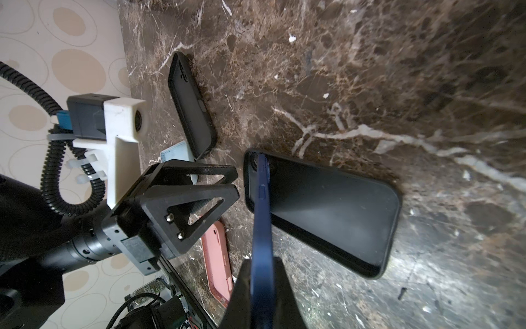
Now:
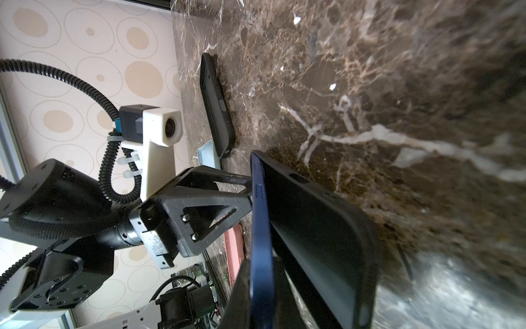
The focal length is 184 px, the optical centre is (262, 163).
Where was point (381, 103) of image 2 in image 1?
[365, 109]
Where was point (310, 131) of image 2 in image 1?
[305, 130]
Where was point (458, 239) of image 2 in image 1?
[416, 196]
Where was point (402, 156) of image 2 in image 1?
[380, 146]
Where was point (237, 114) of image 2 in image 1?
[221, 115]
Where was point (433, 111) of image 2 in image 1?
[400, 115]
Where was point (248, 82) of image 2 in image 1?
[236, 85]
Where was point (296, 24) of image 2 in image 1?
[291, 42]
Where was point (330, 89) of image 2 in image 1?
[324, 97]
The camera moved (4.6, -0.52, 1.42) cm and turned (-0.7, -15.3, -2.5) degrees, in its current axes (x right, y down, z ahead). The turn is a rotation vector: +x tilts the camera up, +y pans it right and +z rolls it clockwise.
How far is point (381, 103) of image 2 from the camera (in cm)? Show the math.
In image 1: (365, 109)
Lens distortion: small
Corrected for the turn = (365, 109) rotated by (0.7, 15.3, 2.5) degrees = (447, 101)
Shift in x = 447 − 381 = 66 px
Pixels from centre = 447 − 262 = 185 px
Depth = (focal length × move right − pixels from centre × move ahead) ÷ shift = (184 × 4.6 − 185 × 1.42) ÷ 66 = (846.4 − 262.7) ÷ 66 = 583.7 ÷ 66 = 8.8 cm
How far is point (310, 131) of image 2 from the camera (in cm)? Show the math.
In image 1: (305, 130)
Lens distortion: small
Corrected for the turn = (305, 130) rotated by (0.7, 15.3, 2.5) degrees = (364, 127)
Shift in x = 364 − 310 = 54 px
Pixels from centre = 364 − 262 = 102 px
Depth = (focal length × move right − pixels from centre × move ahead) ÷ shift = (184 × 4.6 − 102 × 1.42) ÷ 54 = (846.4 − 144.84) ÷ 54 = 701.56 ÷ 54 = 13.0 cm
